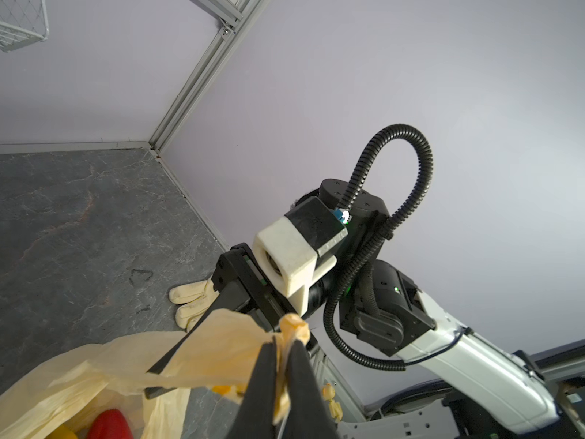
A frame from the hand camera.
1. Please report the distance between the lens and the spot at 436,40.
512mm
2. Please report the distance between the lens and the spot at 458,165.
558mm
3. Please report the distance between the lens and the spot at 447,15.
497mm
4. Please report the distance between the lens and the spot at 446,120.
542mm
5. Please report the distance between the lens and the spot at 40,343.
315mm
6. Please report the distance between the lens and the spot at 237,212.
729mm
